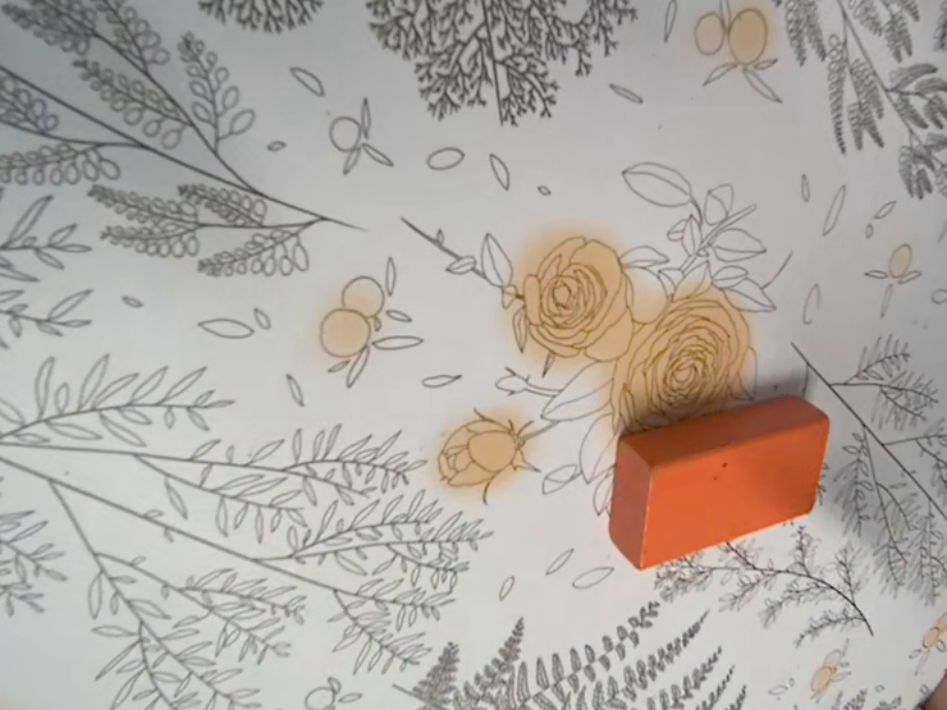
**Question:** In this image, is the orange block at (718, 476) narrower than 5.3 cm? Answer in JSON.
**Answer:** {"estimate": true}

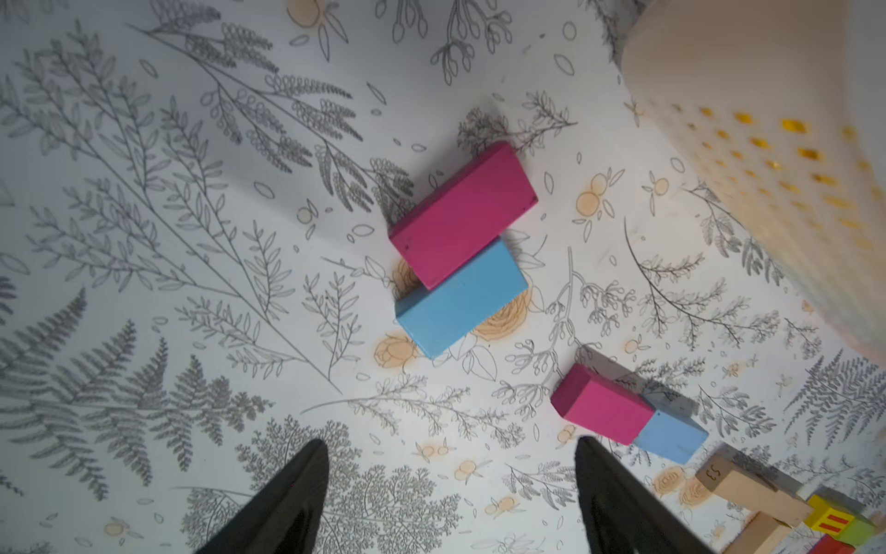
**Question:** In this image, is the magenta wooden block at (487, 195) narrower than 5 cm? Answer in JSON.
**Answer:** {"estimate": true}

